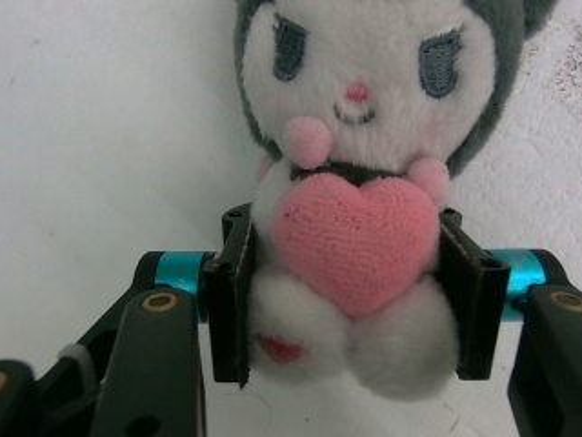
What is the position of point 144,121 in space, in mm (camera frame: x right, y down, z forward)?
(-46, -30, 124)

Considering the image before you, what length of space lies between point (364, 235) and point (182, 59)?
0.299 ft

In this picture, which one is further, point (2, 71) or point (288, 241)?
point (2, 71)

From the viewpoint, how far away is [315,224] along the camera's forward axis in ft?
0.204

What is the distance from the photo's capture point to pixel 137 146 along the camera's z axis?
0.124 metres

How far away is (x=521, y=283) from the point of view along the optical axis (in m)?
0.076

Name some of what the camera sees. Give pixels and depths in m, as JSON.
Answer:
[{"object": "small plush doll", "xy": [357, 172], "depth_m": 0.078}]

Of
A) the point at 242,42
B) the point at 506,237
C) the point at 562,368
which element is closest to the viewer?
the point at 562,368

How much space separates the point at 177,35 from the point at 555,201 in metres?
0.128

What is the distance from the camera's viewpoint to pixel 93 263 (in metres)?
0.122

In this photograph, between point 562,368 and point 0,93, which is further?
point 0,93

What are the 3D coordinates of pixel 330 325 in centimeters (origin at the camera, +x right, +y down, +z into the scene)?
(0.7, 1.9, 7.1)

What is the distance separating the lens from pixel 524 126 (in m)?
0.120

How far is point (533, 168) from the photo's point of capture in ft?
0.390

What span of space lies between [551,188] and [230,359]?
0.107 metres

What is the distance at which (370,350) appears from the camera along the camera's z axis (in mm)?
72

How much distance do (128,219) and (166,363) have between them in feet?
0.255

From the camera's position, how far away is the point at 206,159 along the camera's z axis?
12.3cm
